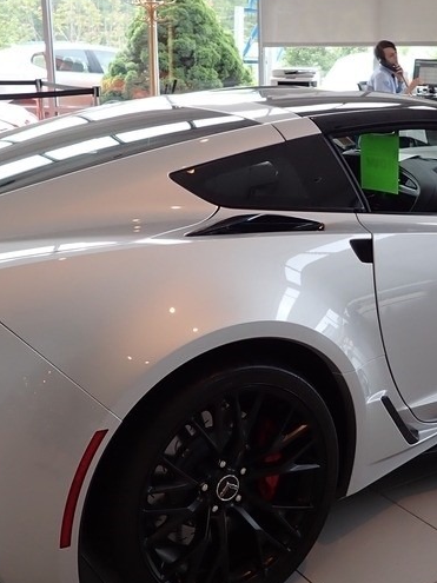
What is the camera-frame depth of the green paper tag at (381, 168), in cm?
250.6
